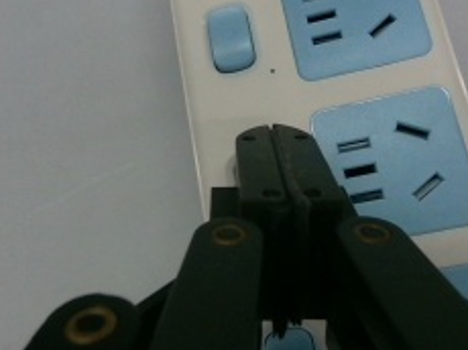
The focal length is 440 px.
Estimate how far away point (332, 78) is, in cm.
11.3
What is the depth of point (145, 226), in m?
0.14
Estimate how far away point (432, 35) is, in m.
0.11
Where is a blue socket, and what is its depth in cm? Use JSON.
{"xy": [397, 157], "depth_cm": 10.6}
